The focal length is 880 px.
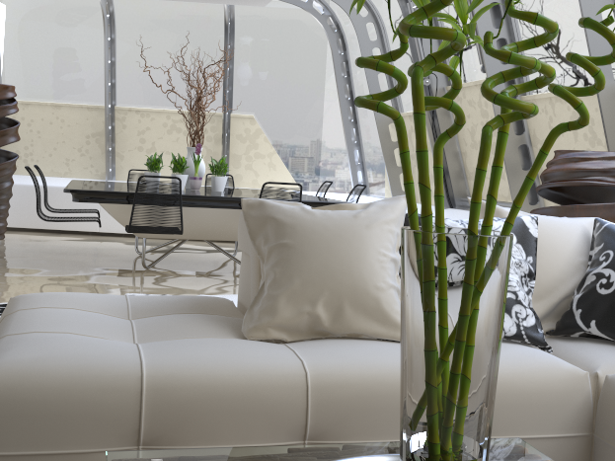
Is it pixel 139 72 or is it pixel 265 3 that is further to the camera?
pixel 139 72

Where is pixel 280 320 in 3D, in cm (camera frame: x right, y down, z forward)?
(-9, 29, 288)

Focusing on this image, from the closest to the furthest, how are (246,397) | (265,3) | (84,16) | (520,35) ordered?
(246,397)
(520,35)
(265,3)
(84,16)

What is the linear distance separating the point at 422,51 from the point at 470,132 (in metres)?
0.92

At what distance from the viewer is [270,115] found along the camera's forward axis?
1179 cm

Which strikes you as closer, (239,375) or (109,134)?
(239,375)

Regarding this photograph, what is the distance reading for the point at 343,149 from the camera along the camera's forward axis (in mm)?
11923

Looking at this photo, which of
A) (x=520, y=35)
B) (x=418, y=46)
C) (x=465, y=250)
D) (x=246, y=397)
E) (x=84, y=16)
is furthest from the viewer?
(x=84, y=16)

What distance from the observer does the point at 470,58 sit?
25.9ft

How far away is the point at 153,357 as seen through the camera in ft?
8.31

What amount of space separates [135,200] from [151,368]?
187 inches

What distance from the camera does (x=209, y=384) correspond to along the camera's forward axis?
2454 millimetres

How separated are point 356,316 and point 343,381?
0.38 meters

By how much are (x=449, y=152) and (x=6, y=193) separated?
5278mm

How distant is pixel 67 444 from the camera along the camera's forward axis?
2.35 metres

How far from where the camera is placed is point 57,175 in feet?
39.6

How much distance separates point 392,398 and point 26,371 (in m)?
1.01

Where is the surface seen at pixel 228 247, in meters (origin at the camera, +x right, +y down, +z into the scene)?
(-0.99, 0.21, 11.10)

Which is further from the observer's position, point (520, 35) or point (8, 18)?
point (8, 18)

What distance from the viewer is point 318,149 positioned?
39.1 feet

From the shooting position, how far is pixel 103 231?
11.6m

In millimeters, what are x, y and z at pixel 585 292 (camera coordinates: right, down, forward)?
(987, 221, 3082)

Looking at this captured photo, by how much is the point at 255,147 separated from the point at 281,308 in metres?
9.11
